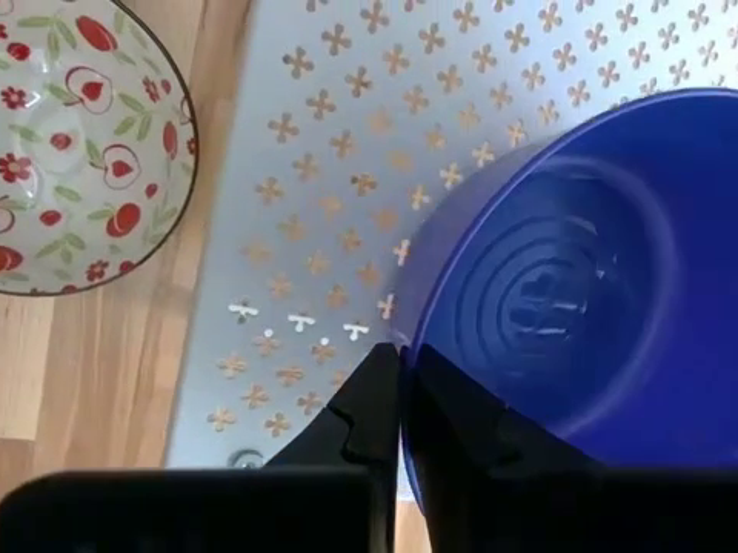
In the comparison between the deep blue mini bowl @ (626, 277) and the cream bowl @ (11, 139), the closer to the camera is the deep blue mini bowl.
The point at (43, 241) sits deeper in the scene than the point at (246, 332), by 9.2 centimeters.
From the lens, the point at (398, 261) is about 14.3 centimeters away.
